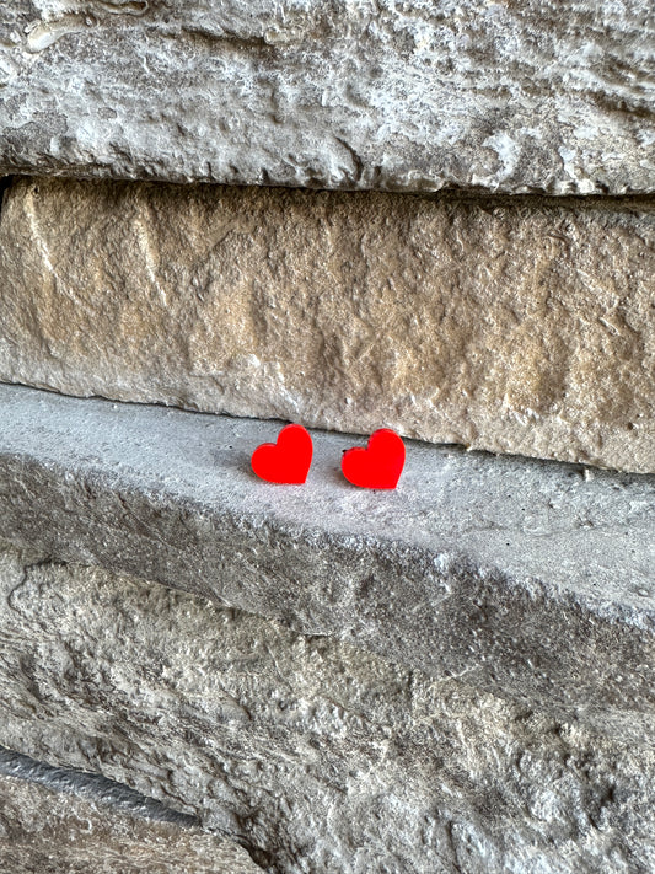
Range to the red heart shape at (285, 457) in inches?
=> about 8.9 inches
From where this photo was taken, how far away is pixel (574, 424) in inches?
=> about 8.9 inches
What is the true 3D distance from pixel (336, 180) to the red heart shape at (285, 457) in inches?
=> about 2.0 inches
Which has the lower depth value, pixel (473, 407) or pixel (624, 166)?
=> pixel (624, 166)
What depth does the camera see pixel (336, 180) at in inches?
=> about 8.3 inches
